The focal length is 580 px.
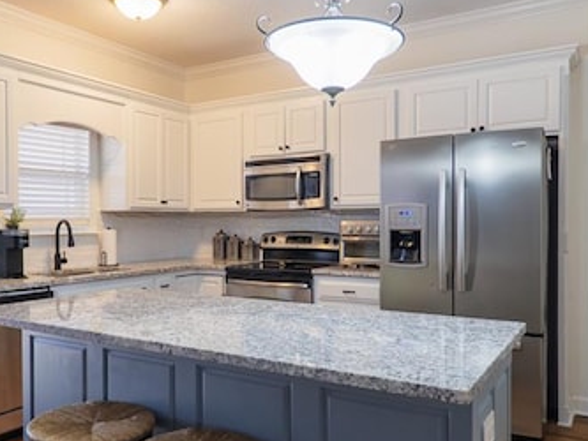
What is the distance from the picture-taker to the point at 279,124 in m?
4.73

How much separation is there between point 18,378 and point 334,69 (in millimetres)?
2585

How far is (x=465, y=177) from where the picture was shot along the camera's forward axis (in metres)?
3.51

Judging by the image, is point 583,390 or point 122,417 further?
point 583,390

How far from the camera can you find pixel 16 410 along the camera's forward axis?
322 centimetres

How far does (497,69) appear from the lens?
3.89m

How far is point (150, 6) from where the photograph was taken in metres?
3.66

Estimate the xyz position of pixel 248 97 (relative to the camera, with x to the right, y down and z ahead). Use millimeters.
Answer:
(-400, -1025, 4848)

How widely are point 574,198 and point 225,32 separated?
2.76 m

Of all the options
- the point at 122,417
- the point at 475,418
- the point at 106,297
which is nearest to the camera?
the point at 475,418

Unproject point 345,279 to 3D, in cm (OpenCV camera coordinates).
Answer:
(34, 42, 412)

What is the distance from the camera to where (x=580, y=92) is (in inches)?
158

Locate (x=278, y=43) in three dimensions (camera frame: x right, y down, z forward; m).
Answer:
(-0.06, -0.59, 1.94)

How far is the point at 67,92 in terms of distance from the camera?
398 centimetres

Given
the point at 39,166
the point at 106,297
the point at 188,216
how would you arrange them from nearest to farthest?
the point at 106,297, the point at 39,166, the point at 188,216

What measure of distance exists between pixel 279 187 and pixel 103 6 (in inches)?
73.7

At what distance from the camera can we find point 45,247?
4091 millimetres

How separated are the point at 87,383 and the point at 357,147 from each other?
2875 millimetres

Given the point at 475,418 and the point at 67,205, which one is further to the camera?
the point at 67,205

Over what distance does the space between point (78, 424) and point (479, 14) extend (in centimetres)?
388

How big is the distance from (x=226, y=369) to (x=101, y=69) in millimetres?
3582

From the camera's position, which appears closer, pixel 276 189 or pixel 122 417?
pixel 122 417

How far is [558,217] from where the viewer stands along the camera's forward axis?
377 centimetres
